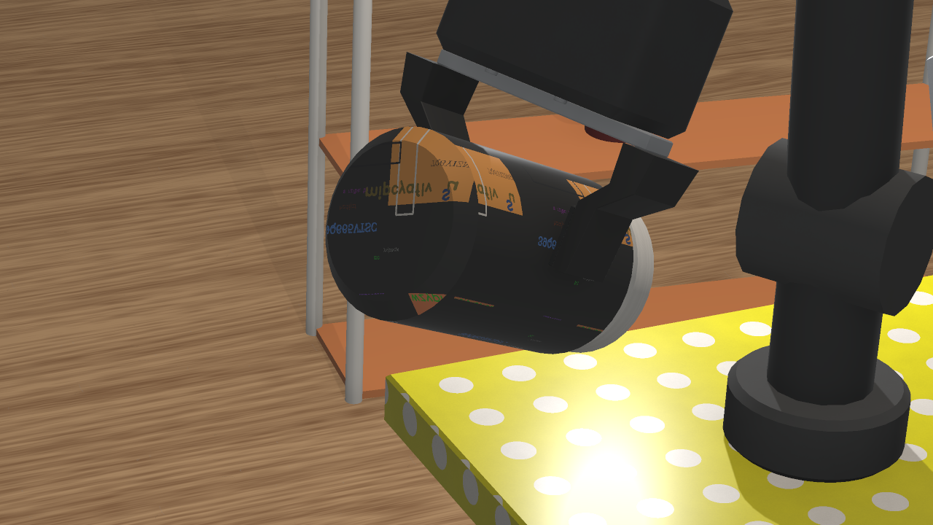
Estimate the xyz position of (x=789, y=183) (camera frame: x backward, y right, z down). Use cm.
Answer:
(-112.5, 15.4, -3.8)

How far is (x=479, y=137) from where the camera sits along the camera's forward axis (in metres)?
2.545

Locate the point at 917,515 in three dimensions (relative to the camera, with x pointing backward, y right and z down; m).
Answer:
(-1.134, 0.218, 0.122)

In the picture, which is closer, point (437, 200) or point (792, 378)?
point (437, 200)

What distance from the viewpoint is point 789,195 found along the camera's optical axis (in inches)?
44.23

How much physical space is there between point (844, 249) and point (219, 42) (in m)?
2.445

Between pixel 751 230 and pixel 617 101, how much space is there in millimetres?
342

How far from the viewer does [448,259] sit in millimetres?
791

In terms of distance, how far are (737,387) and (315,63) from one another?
4.509 feet

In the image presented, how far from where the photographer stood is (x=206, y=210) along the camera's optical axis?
115.08 inches

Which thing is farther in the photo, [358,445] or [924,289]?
[358,445]

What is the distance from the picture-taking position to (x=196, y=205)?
2.936 m

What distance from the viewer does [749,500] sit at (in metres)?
1.140

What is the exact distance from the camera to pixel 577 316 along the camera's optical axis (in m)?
0.852

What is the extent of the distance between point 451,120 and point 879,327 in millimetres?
356

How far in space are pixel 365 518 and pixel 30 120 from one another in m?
1.102

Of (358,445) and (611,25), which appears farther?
(358,445)

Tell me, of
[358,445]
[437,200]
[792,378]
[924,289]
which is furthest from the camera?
[358,445]

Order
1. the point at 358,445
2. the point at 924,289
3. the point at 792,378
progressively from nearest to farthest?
1. the point at 792,378
2. the point at 924,289
3. the point at 358,445

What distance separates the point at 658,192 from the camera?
0.813m

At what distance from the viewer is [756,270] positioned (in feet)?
3.769

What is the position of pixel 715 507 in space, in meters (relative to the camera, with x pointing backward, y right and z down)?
(-1.133, 0.120, 0.118)
